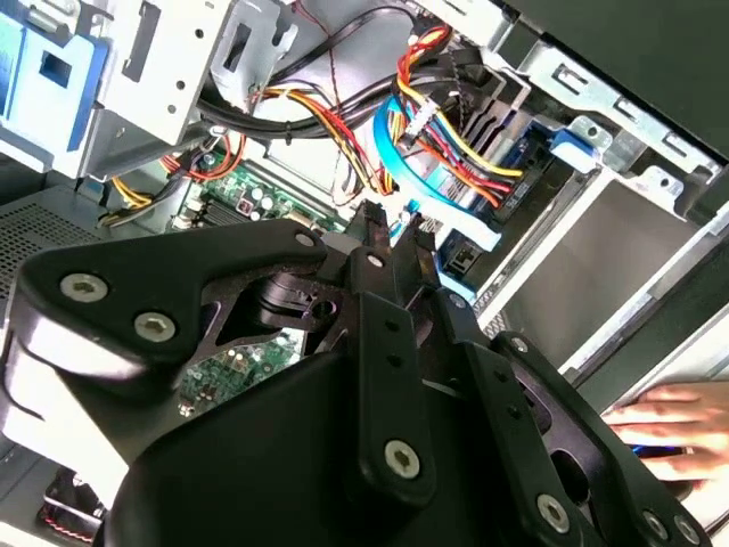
Operator: Tell me the distance from the viewpoint to pixel (33, 512). Use a full sentence.
Robot: Along the camera's viewing axis, pixel (33, 512) is 30.0 cm out.
Operator: Find the depth of pixel (518, 66). Use a full sentence.
Robot: Measured from the camera, pixel (518, 66) is 15.3 cm away.
Operator: does pixel (721, 73) sit closer to the lens than pixel (150, 434) does
Robot: Nope.
